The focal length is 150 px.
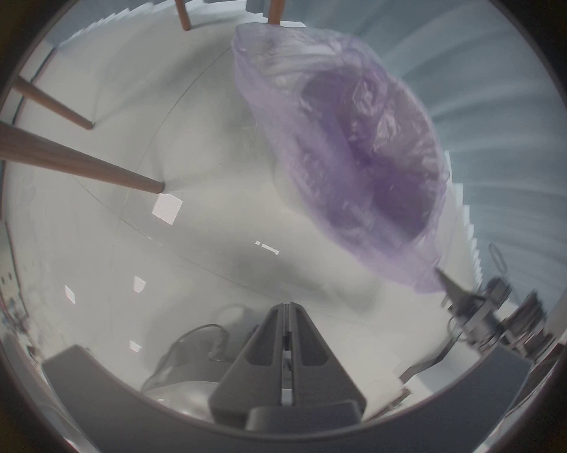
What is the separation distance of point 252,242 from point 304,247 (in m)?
0.125

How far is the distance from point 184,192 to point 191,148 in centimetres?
10.0

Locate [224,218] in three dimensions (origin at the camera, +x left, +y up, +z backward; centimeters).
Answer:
(13.1, 1.8, -32.5)

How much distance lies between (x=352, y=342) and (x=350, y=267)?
1.105 feet

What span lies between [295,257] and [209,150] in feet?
1.053

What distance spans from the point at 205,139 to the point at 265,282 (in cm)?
36.7

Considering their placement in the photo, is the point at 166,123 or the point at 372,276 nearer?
the point at 166,123

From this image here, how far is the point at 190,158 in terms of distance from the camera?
290 mm

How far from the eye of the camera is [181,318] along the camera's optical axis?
338mm

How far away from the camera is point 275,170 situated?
12.95 inches

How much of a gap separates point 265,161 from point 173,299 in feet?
1.388

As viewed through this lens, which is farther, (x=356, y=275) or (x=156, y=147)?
(x=356, y=275)

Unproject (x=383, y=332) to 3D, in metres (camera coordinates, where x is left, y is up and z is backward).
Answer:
(-0.425, -0.453, -0.495)

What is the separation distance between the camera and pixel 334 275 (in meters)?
0.399

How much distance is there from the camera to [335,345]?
443 mm

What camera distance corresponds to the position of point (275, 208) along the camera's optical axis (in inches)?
13.49

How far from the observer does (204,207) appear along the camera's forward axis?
313 mm

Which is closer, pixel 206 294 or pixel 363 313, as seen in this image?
pixel 206 294

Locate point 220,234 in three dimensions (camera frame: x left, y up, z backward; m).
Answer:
(0.142, -0.018, -0.328)

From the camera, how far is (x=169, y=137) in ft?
0.884

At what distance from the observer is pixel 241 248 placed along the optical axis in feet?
1.120
